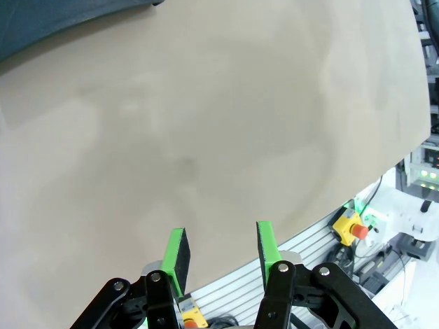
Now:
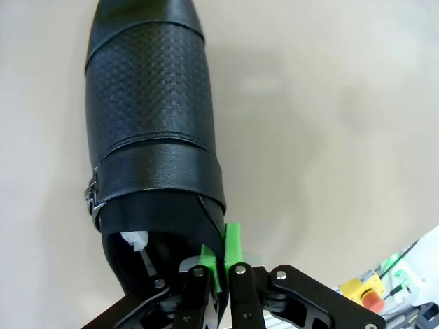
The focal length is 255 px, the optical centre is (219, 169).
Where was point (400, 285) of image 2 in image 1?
[370, 225]
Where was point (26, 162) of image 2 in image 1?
[201, 103]
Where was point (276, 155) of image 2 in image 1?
[327, 114]
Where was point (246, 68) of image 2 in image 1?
[318, 72]
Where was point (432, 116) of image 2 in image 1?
[384, 102]
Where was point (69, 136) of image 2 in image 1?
[240, 90]
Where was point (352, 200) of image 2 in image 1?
[354, 142]
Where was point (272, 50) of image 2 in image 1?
[327, 65]
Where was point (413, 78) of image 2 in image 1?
[376, 83]
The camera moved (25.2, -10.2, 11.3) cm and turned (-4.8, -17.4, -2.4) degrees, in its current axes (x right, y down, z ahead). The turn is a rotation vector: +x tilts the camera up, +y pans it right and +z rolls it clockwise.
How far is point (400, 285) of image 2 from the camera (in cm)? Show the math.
Same point in image 1: (370, 225)
Lens distortion: too large to triangulate
Depth ≈ 39.9 cm
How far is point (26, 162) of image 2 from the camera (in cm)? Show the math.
Same point in image 1: (201, 103)
Lens distortion: too large to triangulate
Depth ≈ 18.6 cm
